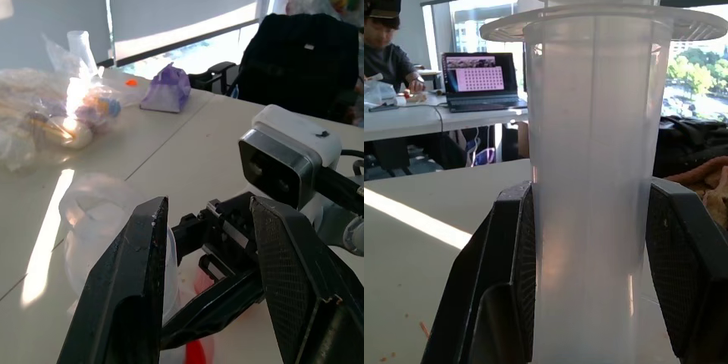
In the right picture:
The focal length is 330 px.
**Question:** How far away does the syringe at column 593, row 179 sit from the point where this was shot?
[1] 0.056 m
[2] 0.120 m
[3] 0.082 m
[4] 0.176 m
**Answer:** 3

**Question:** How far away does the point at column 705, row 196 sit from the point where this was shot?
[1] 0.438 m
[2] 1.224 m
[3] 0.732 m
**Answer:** 1

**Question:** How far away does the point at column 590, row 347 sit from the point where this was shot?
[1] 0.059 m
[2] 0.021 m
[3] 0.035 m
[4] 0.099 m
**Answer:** 4

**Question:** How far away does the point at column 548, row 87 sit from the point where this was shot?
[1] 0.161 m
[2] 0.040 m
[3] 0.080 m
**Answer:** 3

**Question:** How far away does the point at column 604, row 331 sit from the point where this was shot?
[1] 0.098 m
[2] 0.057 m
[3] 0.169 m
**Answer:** 1

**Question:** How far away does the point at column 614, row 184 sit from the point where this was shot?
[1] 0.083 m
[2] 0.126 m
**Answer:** 1

